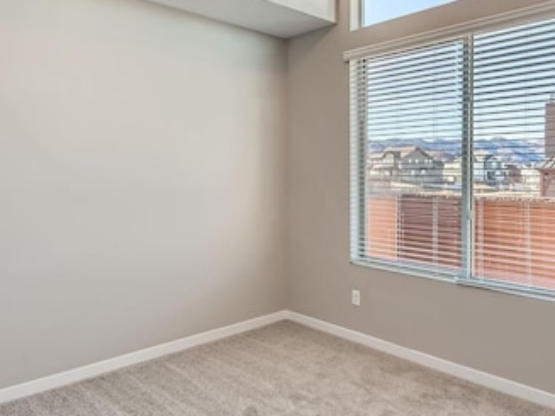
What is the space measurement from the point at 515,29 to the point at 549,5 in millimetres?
220

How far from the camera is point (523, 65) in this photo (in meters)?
2.93

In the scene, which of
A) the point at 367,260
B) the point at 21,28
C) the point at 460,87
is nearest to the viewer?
the point at 21,28

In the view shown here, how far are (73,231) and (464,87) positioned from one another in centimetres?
271

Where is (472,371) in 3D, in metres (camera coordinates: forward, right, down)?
(3.23, 1.23, 1.03)

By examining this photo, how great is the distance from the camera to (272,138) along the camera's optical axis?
4.24m

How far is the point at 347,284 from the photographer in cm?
394

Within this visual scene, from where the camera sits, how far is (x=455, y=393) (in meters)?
3.06

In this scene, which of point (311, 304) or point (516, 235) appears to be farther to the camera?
point (311, 304)

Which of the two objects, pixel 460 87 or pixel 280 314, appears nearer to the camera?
pixel 460 87

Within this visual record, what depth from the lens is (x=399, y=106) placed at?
3.57 metres

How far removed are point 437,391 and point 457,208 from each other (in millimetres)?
1171

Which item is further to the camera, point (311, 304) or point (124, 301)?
point (311, 304)

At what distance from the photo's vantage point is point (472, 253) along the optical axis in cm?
325

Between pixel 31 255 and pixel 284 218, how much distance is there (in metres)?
2.21

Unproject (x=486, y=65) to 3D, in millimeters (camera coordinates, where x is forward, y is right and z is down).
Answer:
(3097, 1306, -906)

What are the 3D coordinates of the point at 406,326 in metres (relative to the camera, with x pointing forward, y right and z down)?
(3.57, 0.91, 0.84)

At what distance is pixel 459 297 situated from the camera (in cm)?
329

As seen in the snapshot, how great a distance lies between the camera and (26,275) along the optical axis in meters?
2.81

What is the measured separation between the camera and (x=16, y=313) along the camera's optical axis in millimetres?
2786

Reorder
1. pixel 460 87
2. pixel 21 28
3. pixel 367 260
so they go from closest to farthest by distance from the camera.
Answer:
1. pixel 21 28
2. pixel 460 87
3. pixel 367 260

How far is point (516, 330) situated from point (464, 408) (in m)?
0.57

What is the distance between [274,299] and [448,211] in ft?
5.74
